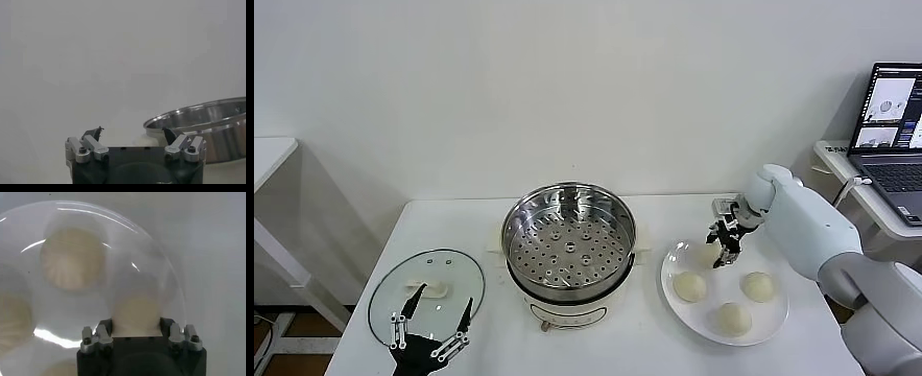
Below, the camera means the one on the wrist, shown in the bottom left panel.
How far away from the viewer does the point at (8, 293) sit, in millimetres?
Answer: 226
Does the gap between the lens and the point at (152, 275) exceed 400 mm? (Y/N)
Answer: N
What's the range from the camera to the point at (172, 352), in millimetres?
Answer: 143
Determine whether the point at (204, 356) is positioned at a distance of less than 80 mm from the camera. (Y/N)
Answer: N
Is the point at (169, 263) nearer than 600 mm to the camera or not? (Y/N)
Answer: Y
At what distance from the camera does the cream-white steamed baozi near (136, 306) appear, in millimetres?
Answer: 229
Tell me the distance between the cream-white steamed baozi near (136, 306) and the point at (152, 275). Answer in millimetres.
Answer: 53
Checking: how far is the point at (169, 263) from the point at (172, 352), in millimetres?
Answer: 132
